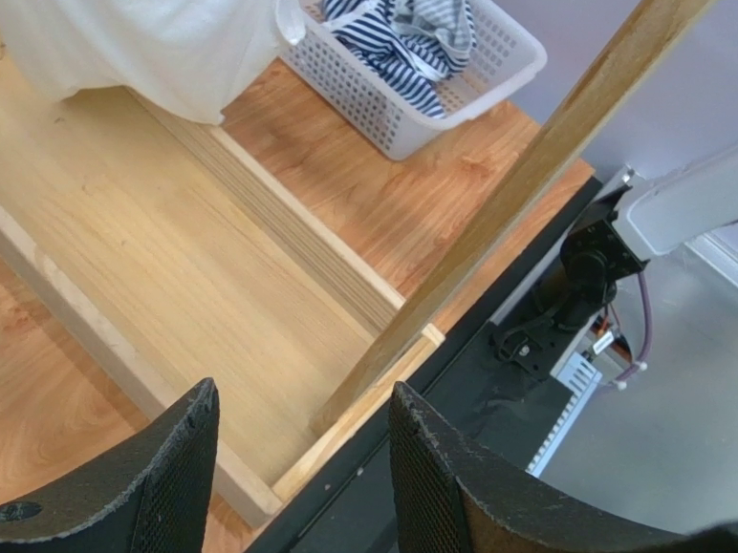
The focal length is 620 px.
Would swinging the camera right bring the white garment @ 167,28 closer to the middle of the image?
A: no
B: yes
Answer: A
For the white garment @ 167,28 to come early in a sideways sweep across the picture, which side should the sweep start on, right or left?
A: right
B: left
Answer: B
